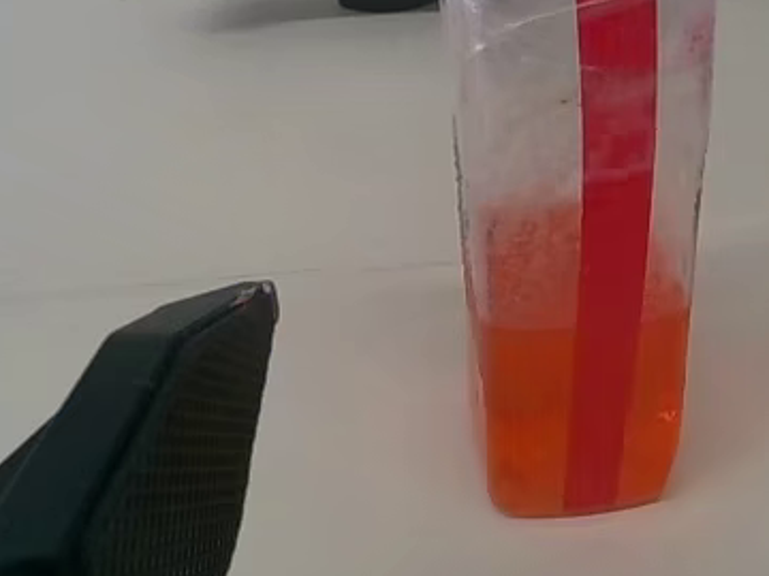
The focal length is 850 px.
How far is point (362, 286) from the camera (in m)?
0.243
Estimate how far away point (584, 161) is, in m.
0.137
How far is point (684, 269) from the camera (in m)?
0.151
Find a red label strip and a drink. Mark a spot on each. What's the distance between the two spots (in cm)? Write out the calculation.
Red label strip: at (605, 60), depth ≈ 13.0 cm
Drink: at (582, 414), depth ≈ 16.0 cm
Offset in the image plane ≈ 6.1 cm
Depth offset = 16.0 - 13.0 = 3.0 cm
Straight-line distance = √(offset in the image plane² + depth offset²) = √(6.1² + 3.0²) = 6.8 cm
